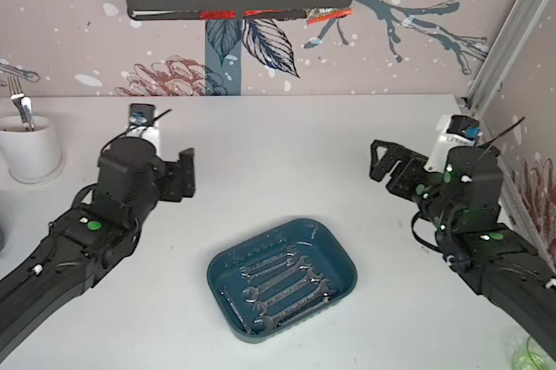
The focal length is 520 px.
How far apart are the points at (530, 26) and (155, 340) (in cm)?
97.4
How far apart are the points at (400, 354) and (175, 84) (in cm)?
74.6
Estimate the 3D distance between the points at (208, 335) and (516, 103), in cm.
92.0
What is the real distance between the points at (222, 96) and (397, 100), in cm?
42.0
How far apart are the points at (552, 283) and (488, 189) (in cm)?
12.9
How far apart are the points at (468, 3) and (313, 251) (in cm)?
63.1
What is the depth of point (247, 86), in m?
1.26
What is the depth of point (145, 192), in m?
0.64
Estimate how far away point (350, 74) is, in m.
1.24
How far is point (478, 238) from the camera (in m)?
0.63
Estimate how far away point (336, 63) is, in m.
1.22
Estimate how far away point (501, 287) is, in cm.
57.4
